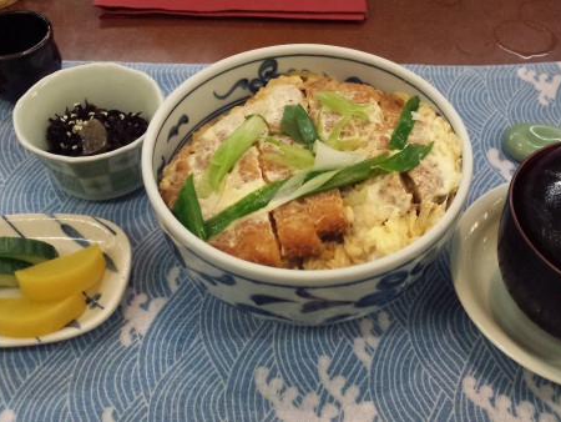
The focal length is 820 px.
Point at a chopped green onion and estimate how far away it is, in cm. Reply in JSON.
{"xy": [317, 184], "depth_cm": 37.6}
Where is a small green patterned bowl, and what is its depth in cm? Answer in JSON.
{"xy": [104, 96], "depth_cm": 48.8}
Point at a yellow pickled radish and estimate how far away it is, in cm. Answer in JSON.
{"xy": [33, 315], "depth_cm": 38.0}
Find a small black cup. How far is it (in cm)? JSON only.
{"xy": [13, 51], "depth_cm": 50.9}
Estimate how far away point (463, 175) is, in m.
0.38
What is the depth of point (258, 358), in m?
0.39
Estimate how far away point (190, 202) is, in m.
0.37
